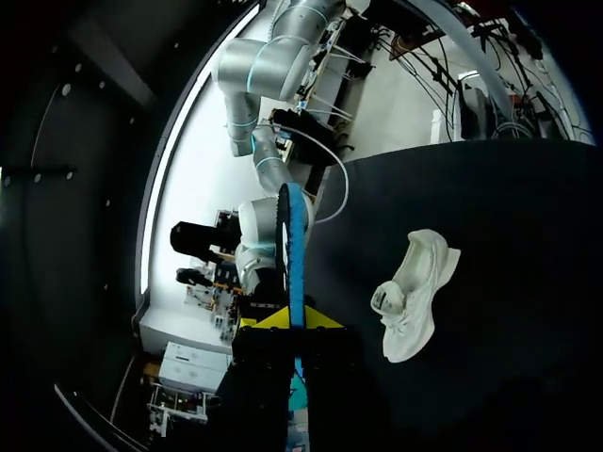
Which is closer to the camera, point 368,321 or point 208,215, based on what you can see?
point 368,321

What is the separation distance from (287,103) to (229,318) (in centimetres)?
387.7

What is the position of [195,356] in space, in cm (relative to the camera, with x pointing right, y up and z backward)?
(-172.6, -207.9, -247.7)

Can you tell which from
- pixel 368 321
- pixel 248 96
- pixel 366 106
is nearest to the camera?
pixel 248 96

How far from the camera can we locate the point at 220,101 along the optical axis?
8.660ft

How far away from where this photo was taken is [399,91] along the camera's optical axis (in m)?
1.689

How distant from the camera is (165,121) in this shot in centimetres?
215.2

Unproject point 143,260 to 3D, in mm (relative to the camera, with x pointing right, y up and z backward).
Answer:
(-2492, -473, -2436)

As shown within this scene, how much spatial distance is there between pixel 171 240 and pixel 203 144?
1.727 meters

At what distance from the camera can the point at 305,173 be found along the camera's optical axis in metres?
3.237

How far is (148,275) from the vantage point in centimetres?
284.0

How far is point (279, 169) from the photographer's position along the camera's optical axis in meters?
0.539

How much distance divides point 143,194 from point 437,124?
3.692m

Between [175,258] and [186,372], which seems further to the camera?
[175,258]

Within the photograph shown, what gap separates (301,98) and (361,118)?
3.440ft

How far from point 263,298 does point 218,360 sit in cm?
339.5

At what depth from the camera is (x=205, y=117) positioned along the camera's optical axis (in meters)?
2.648

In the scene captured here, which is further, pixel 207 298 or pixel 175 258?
pixel 207 298

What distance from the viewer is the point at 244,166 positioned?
3.002m

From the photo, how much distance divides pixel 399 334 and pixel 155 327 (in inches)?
150.37

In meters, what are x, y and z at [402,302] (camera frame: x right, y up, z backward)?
(0.203, -0.142, -0.337)

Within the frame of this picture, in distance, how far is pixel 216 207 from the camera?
118.91 inches

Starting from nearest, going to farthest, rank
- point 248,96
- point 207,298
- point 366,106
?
point 248,96 < point 366,106 < point 207,298
